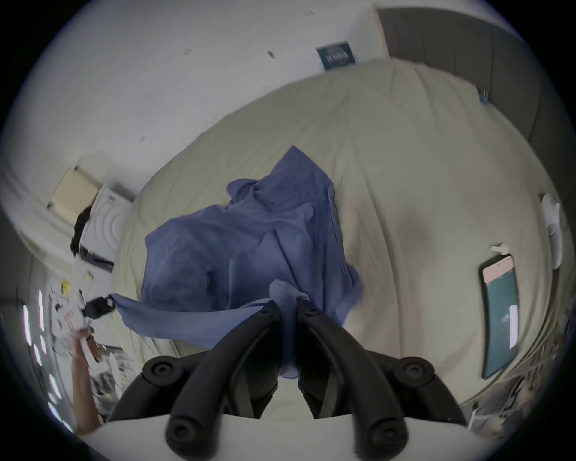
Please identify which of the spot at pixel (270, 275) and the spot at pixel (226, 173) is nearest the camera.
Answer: the spot at pixel (270, 275)
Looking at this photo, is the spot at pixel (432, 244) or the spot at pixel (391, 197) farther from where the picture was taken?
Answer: the spot at pixel (391, 197)
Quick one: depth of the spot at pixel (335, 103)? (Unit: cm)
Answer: 36.7 cm
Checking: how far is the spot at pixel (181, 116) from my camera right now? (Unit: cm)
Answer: 74.7 cm
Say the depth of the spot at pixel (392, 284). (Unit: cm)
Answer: 17.5 cm
